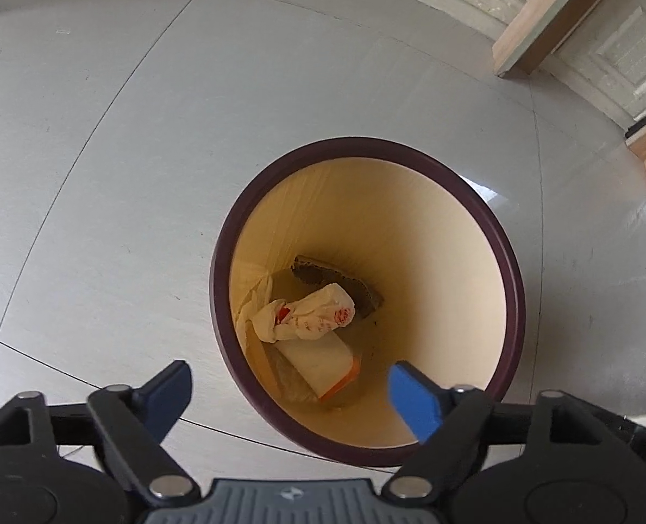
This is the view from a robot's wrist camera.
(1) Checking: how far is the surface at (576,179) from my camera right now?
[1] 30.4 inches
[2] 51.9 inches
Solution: 1
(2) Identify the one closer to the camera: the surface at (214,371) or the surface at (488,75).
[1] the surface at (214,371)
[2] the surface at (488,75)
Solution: 1
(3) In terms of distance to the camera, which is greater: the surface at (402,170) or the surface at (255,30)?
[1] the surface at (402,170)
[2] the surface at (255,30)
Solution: 2
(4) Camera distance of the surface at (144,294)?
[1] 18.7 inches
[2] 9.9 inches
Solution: 1
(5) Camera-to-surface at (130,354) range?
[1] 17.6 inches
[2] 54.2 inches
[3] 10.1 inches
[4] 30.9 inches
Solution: 1
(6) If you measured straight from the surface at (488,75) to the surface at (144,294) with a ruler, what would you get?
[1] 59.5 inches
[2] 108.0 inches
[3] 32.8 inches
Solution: 3
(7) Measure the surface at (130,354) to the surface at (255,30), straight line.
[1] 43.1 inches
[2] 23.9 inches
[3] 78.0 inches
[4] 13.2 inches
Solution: 2
